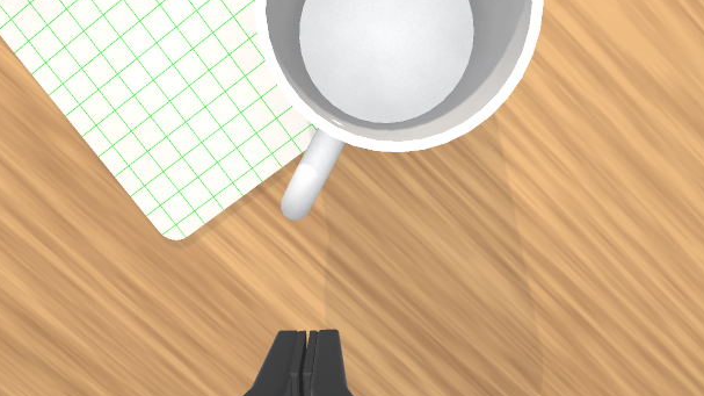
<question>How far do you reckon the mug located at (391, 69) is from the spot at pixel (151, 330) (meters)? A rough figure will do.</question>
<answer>0.17 m</answer>
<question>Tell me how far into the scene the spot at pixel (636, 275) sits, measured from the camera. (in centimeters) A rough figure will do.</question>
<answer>26 cm</answer>
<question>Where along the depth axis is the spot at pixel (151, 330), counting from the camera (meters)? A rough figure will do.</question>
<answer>0.27 m</answer>
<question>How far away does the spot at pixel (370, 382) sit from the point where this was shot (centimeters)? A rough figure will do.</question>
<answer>27 cm</answer>
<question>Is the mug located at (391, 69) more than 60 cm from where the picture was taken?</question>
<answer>nope</answer>
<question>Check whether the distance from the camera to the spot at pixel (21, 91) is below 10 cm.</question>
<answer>nope</answer>
